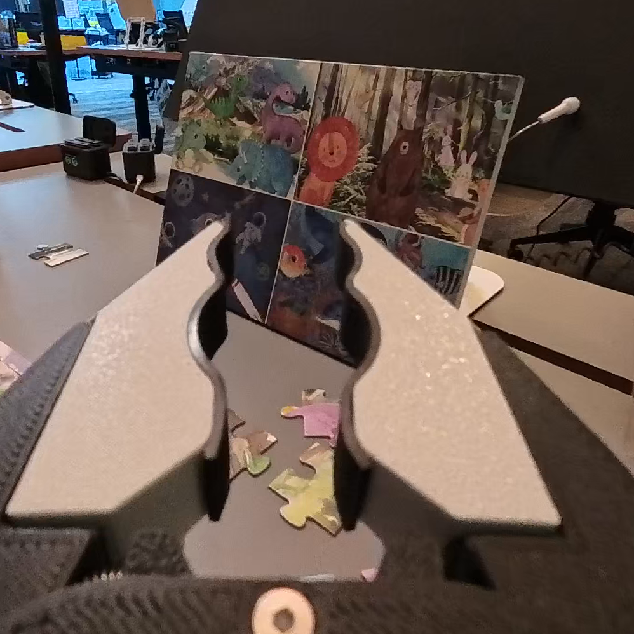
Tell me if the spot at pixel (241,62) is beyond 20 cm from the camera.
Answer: Yes.
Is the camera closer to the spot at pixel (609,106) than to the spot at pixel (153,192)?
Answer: Yes.
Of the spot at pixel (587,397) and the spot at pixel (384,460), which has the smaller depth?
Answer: The spot at pixel (384,460).
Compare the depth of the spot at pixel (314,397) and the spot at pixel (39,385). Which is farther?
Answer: The spot at pixel (314,397).
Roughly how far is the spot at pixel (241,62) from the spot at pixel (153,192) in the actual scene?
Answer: ~37.5 cm.
